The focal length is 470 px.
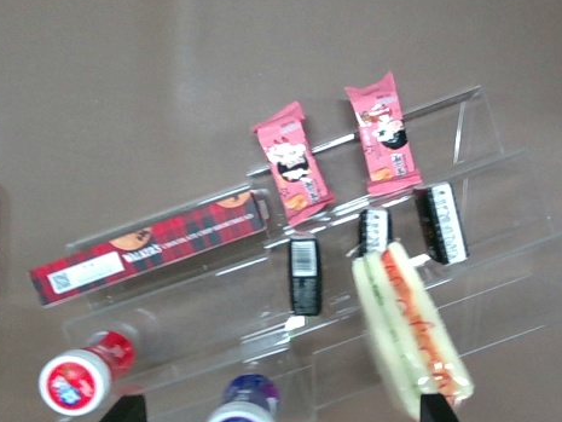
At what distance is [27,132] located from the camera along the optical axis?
0.589m

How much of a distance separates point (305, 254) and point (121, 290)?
269 mm

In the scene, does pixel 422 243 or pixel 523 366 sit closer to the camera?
pixel 422 243

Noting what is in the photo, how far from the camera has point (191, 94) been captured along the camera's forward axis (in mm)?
574

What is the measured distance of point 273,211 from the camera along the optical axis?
560mm

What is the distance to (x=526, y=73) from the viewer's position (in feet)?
1.781

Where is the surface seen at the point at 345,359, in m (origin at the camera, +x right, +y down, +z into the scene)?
(0.079, 0.184, 0.562)

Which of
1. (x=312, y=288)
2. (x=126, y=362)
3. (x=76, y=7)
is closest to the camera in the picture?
(x=312, y=288)

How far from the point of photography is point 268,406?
0.372 metres

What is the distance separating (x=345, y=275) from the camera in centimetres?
55.5

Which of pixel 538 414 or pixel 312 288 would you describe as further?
pixel 538 414

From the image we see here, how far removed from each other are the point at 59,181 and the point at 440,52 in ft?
1.586

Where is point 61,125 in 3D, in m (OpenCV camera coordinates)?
(-0.263, -0.102, 0.586)

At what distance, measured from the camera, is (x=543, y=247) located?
0.543 metres

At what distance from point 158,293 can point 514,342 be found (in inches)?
17.38

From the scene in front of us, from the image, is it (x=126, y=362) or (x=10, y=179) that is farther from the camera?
(x=10, y=179)

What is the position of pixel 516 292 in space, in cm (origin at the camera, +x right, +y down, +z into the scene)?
(29.0, 9.9, 54.6)

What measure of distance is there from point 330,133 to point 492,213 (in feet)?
0.718

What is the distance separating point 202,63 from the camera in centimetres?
57.2

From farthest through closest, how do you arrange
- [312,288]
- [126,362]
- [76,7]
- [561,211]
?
[76,7] → [561,211] → [126,362] → [312,288]

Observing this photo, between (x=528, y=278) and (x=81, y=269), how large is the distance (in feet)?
1.660

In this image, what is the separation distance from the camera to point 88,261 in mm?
470

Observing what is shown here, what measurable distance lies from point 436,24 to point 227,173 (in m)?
0.305
